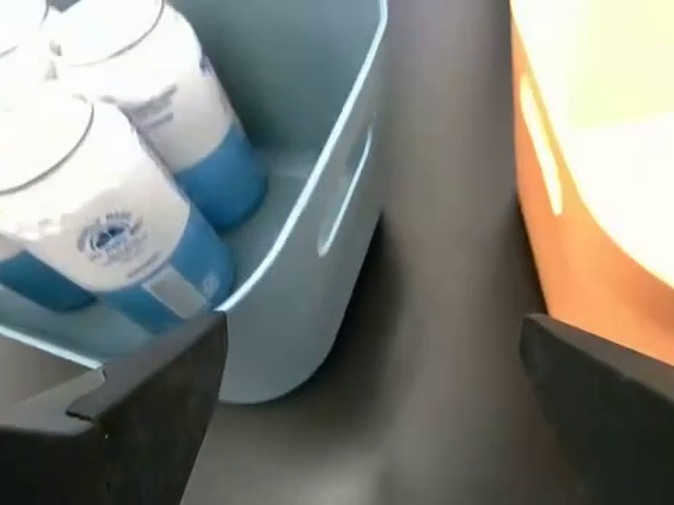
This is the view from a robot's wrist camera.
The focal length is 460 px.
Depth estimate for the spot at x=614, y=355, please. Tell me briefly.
About 8.2 centimetres.
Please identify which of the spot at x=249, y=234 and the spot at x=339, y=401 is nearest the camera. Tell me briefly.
Should be the spot at x=339, y=401.
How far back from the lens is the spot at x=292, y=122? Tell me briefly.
27.3 centimetres.
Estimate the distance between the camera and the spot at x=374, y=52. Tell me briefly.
15.4 centimetres or so.
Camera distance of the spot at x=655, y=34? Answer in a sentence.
I'd estimate 22.1 centimetres.
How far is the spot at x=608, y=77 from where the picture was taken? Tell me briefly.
Somewhere near 23.9 centimetres.
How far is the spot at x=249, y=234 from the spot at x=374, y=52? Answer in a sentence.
It's about 15.0 centimetres.
